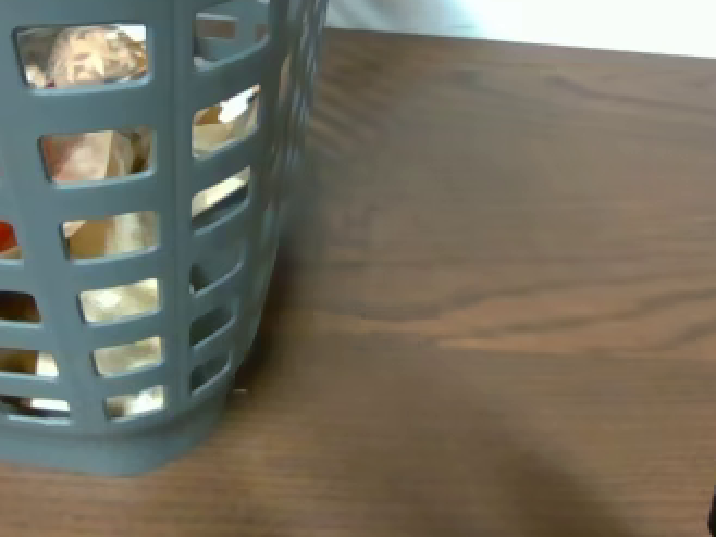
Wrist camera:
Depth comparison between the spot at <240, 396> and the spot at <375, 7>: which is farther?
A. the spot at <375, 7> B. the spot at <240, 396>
A.

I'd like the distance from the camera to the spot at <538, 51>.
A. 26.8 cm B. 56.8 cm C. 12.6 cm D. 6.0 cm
B.

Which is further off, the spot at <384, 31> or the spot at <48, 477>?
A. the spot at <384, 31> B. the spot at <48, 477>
A.

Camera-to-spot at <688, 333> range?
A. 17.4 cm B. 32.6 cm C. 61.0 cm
B.

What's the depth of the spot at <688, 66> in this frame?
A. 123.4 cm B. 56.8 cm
B.

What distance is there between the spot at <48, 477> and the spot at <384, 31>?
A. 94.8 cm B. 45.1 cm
B.

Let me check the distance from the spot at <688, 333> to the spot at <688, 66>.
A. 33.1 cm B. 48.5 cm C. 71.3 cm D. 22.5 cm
A.

